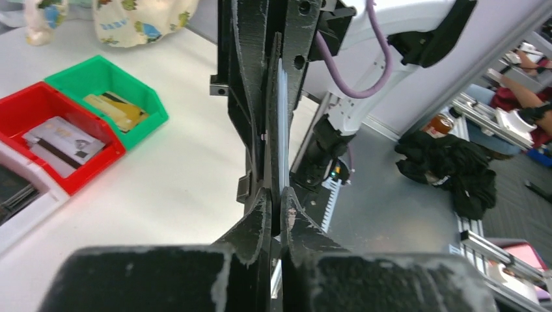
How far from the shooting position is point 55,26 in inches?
18.54

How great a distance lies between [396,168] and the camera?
0.840m

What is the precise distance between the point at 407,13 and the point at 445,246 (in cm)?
61.8

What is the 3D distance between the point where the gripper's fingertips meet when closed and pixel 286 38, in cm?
9.6

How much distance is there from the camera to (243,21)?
0.553 feet

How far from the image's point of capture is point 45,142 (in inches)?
19.05

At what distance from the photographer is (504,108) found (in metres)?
1.344

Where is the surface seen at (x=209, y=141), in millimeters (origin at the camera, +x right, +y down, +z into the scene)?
(-163, -36, 645)

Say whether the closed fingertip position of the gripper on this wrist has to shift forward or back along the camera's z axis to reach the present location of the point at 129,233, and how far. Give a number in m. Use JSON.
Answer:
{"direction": "forward", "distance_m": 0.325}

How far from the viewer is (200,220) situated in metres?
0.532

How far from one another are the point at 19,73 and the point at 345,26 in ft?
2.151

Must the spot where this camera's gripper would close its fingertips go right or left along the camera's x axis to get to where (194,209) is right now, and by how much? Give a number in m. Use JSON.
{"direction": "left", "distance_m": 0.164}

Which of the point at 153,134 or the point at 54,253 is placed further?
the point at 153,134

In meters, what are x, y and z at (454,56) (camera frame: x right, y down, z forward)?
(0.454, -0.264, 0.730)

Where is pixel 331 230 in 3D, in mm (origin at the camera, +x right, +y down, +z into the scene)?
(112, 164, 627)

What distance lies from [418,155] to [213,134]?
58.7 centimetres

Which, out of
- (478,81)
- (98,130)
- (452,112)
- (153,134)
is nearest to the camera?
(98,130)

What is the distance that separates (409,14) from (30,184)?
614mm

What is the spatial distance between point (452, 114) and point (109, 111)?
0.929 meters

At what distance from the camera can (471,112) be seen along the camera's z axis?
1240mm

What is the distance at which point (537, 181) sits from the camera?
3.004 metres

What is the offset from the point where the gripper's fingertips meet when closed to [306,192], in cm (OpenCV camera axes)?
(6.4, 6.4, 51.3)

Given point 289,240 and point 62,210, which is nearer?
point 289,240

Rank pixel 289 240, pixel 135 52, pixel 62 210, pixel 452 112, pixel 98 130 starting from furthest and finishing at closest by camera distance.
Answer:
pixel 452 112, pixel 135 52, pixel 98 130, pixel 62 210, pixel 289 240

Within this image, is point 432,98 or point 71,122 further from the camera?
point 432,98

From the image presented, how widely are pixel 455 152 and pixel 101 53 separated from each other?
1002 mm

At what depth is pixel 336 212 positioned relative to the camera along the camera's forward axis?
66.1 cm
